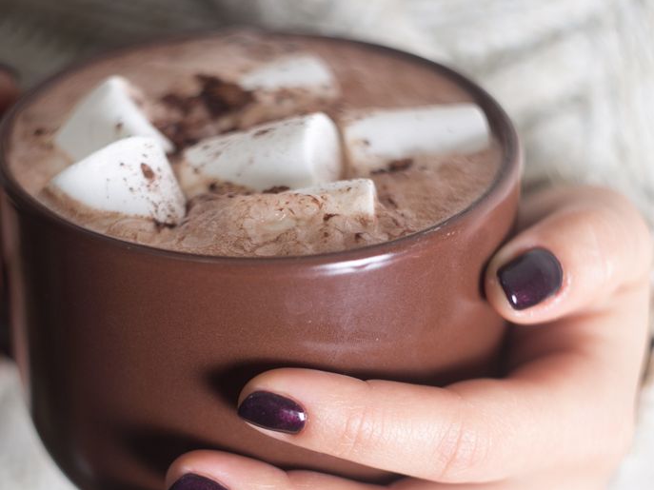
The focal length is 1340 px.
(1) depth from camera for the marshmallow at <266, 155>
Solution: It's roughly 9.5 inches from the lens.
